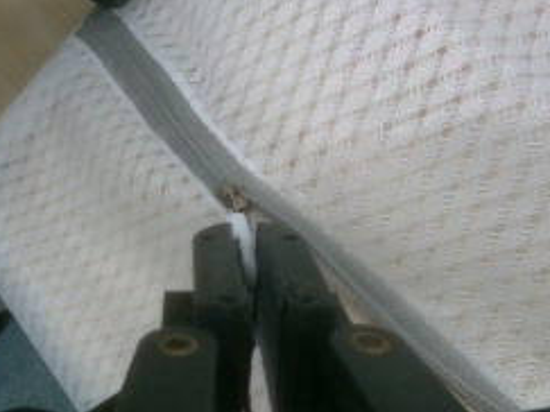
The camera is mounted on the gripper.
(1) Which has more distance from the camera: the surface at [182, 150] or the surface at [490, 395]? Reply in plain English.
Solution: The surface at [182, 150].
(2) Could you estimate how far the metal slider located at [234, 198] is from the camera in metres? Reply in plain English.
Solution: About 0.153 m from the camera.
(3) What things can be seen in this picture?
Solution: white mesh fabric, grey zipper, dark gripper
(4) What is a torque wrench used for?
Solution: tightening bolts to a set torque
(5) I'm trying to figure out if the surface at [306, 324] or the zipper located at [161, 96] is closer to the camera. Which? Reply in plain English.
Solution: The surface at [306, 324] is closer.
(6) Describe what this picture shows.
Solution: A dark two-fingered gripper is at the pull of a grey zipper that runs across a white, mesh-patterned fabric item.
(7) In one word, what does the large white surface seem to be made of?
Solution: fabric
